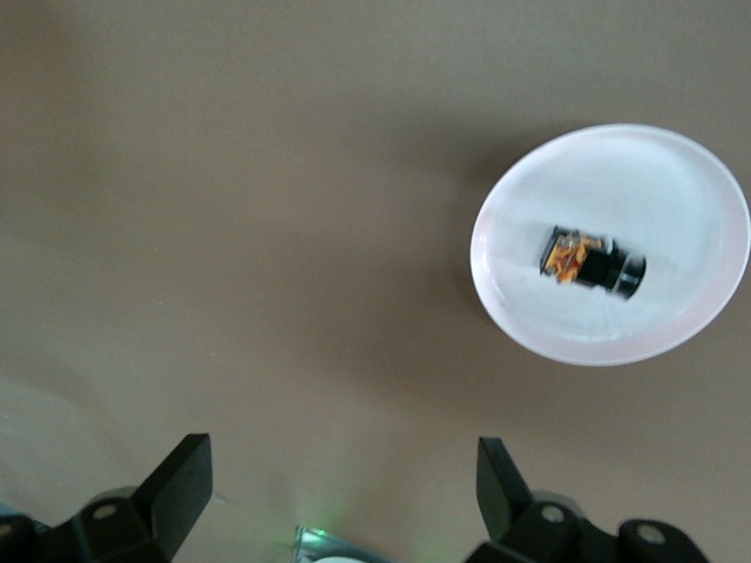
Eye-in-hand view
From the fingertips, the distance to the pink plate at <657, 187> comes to 28cm.
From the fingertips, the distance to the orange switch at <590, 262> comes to 24cm.
